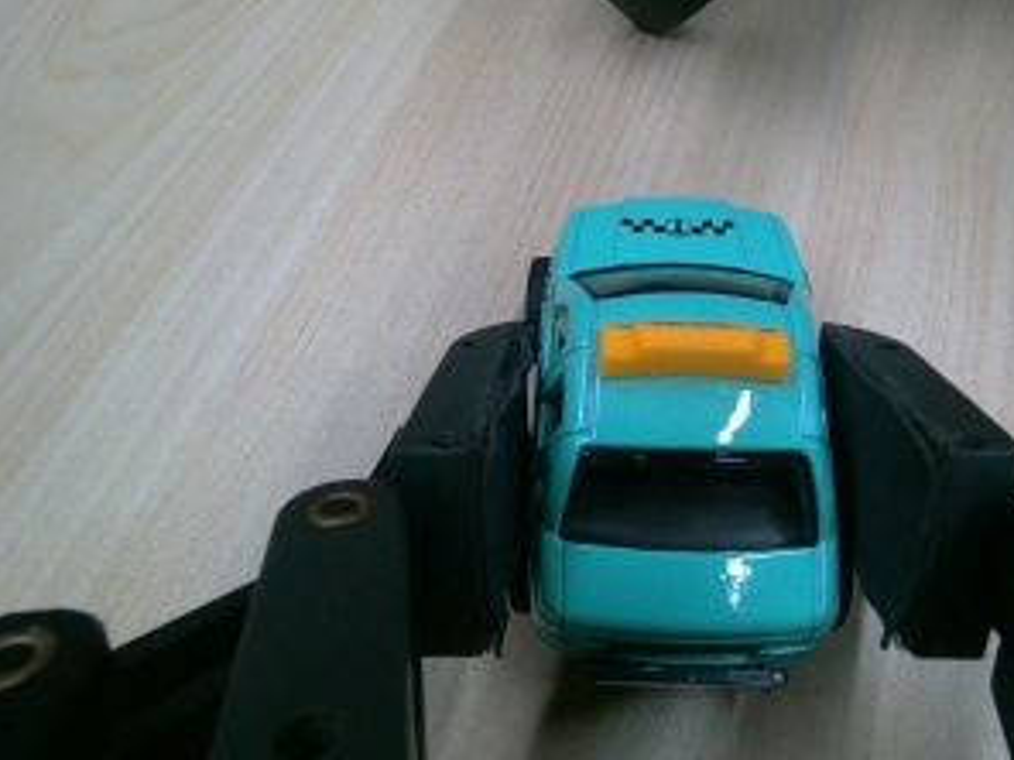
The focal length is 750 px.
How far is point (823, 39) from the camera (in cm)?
15.3
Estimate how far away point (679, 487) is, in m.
0.074
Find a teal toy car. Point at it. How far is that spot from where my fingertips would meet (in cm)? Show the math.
Where the fingertips would meet: at (673, 398), depth ≈ 11.4 cm
Teal toy car: at (683, 511), depth ≈ 7.3 cm
Forward = object depth − fingertip depth = 7.3 − 11.4 = -4.1 cm
Right of the fingertips ≈ -0.2 cm
Down from the fingertips ≈ 0.9 cm
Distance = √(forward² + right² + down²) = √((-4.1)² + (-0.2)² + 0.9²) = 4.2 cm
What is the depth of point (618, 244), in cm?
9.0
